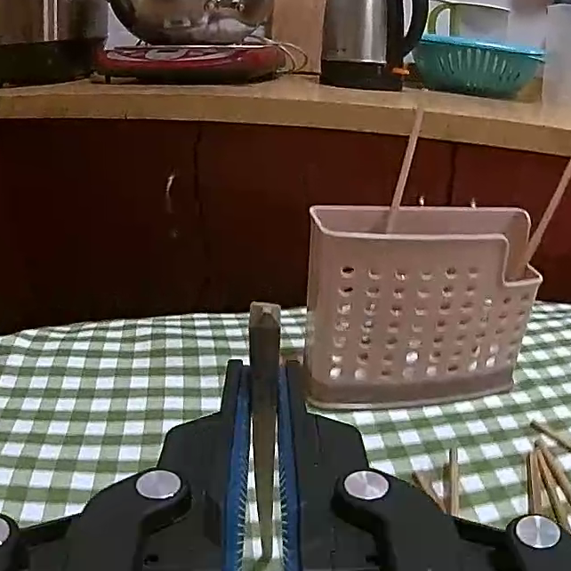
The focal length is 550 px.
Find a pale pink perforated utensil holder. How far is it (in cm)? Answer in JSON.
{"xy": [412, 315], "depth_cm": 38.4}
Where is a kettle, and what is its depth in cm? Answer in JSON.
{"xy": [372, 26], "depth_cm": 86.5}
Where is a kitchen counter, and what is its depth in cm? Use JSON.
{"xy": [265, 106], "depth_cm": 73.0}
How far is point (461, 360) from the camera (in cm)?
40.6
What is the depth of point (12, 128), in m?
0.82
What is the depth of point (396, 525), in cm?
6.4
